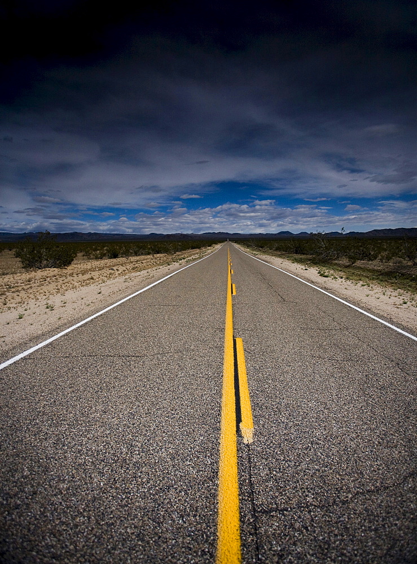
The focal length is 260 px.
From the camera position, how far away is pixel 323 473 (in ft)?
6.85

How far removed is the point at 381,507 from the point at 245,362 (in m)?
2.25

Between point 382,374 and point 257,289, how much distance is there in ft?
21.4

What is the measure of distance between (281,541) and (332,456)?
89 cm

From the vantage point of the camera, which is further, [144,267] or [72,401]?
[144,267]

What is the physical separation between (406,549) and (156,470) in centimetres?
170

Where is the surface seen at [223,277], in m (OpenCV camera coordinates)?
(0.75, -0.24, 13.42)

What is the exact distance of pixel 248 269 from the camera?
16828mm

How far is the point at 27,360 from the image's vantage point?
13.3 ft

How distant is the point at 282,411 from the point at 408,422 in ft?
4.16

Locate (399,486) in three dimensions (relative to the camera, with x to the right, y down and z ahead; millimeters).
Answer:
(1433, 1537, 1979)

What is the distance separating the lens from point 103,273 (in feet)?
57.8

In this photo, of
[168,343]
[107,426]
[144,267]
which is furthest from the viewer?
[144,267]

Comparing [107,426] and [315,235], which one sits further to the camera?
[315,235]

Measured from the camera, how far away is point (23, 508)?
71.2 inches

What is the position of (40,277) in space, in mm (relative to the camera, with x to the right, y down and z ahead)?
(-10732, -306, 16812)

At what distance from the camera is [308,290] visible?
9.80m

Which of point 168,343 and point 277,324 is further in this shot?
point 277,324

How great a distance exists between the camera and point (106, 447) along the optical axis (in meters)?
2.34

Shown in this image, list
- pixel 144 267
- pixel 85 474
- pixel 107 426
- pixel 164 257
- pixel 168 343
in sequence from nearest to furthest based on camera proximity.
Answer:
pixel 85 474, pixel 107 426, pixel 168 343, pixel 144 267, pixel 164 257

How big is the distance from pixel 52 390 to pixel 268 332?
375 centimetres

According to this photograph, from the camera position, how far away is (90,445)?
2365 millimetres

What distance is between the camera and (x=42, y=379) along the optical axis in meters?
3.50
